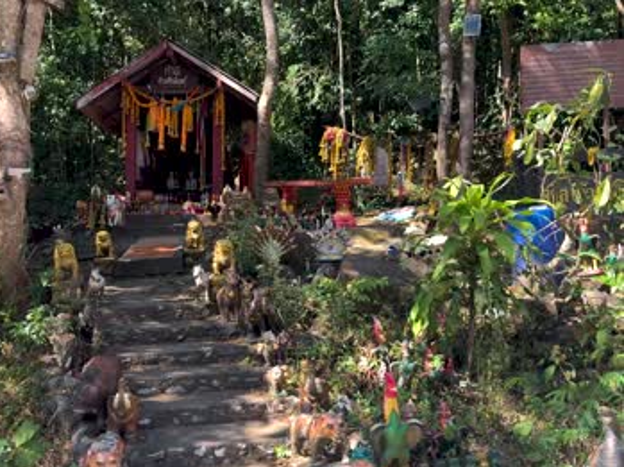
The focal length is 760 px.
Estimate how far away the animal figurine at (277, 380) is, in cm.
717.2
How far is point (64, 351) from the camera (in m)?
7.305
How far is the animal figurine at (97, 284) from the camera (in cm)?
868.8
